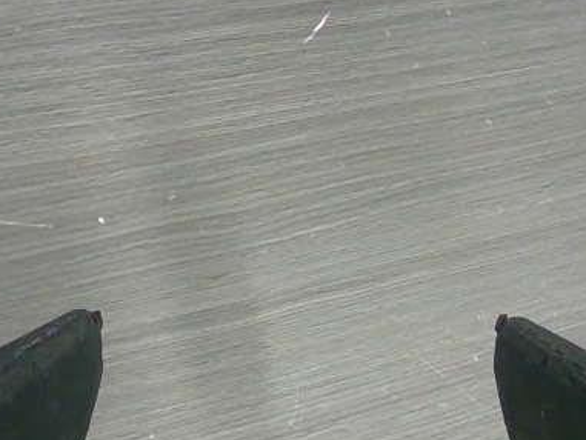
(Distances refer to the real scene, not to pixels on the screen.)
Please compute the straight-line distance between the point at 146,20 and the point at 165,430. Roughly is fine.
In the real scene, the point at 146,20 and the point at 165,430 are separated by 210 millimeters, point to point.
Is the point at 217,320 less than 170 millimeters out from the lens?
No
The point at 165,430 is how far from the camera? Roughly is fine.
The distance between the lens and the point at 165,430 is 316 millimeters.
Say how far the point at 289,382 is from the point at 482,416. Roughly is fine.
The point at 289,382 and the point at 482,416 are 108 millimeters apart.
